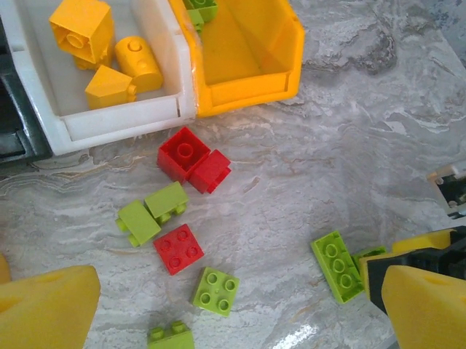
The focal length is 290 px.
* **jaw tips to the flat red brick near <178, 249> forward along the approach axis (inches):** 4.6
* **the long green brick near <336, 266> distance along gripper axis (inches):** 5.9
* **side offset from the jaws to the flat red brick near <178, 249> (inches):** 2.0 left
* **the long green brick near <336, 266> left/right of gripper:** right
